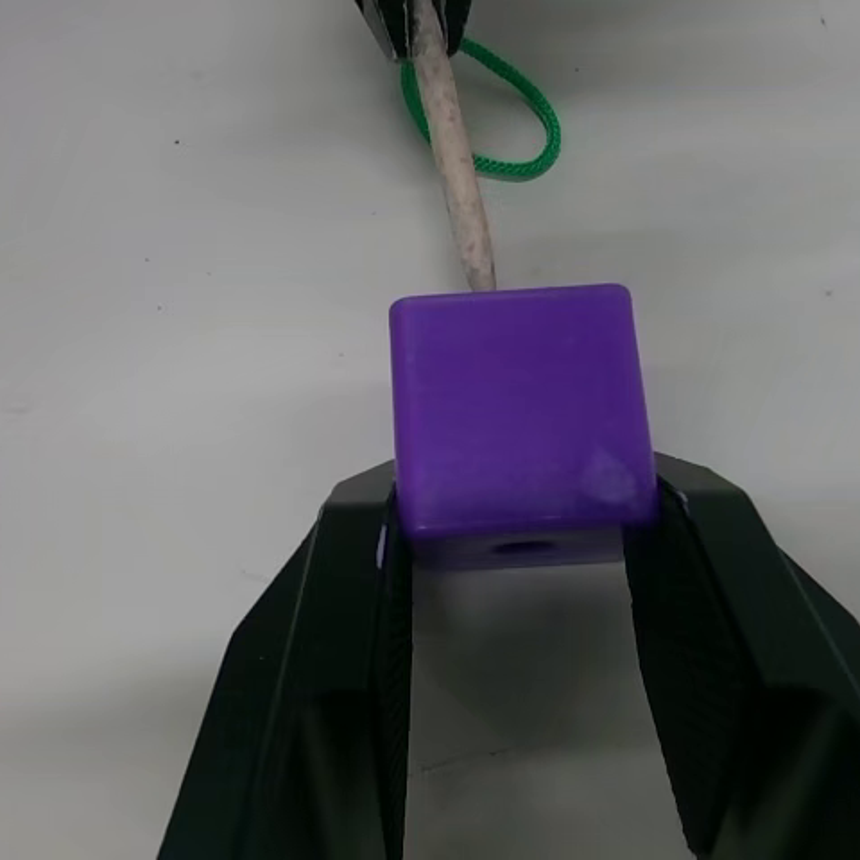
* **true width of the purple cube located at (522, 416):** 2.8cm
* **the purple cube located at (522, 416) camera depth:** 7.8cm
